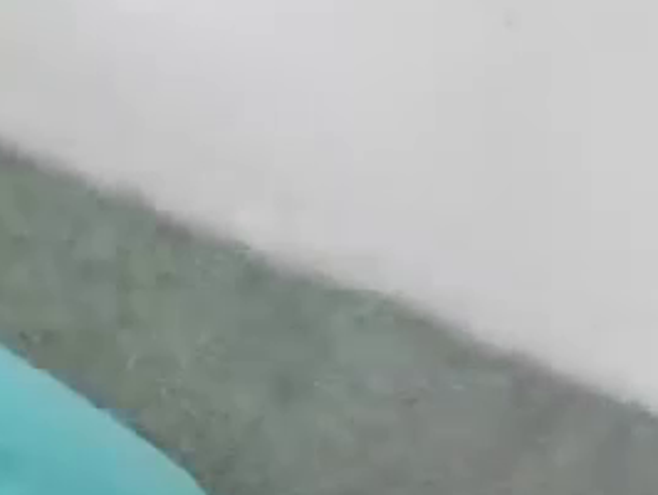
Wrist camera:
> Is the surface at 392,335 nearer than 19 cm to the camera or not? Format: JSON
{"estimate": false}
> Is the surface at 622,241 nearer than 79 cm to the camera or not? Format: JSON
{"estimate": true}
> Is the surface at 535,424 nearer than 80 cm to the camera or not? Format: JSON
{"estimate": true}
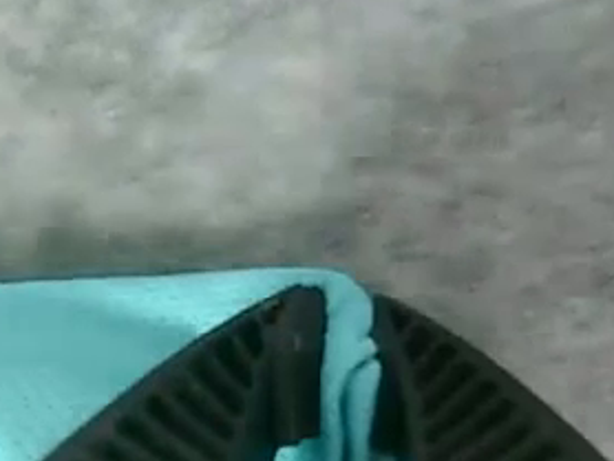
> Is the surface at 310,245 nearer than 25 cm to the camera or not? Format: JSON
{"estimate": true}
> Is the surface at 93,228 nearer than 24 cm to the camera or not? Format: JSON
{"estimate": true}
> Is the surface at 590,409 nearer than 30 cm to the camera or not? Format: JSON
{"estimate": true}
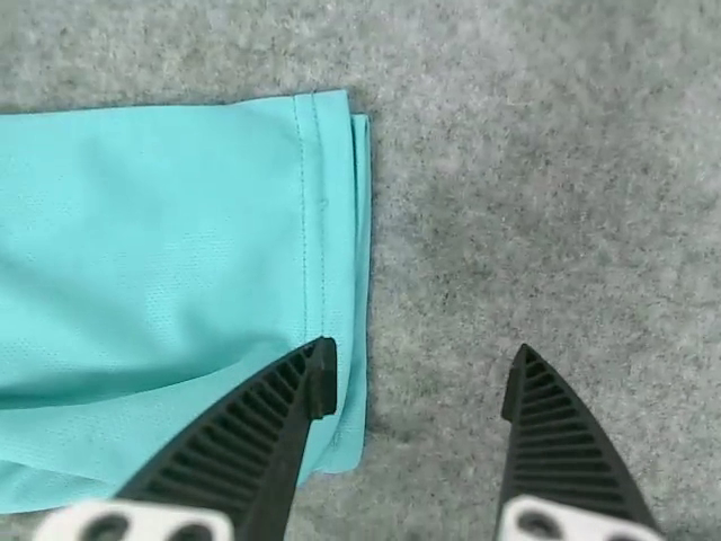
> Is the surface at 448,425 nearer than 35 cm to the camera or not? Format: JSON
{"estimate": true}
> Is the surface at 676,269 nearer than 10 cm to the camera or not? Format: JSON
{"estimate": false}
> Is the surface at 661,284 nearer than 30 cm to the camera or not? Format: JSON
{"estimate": true}
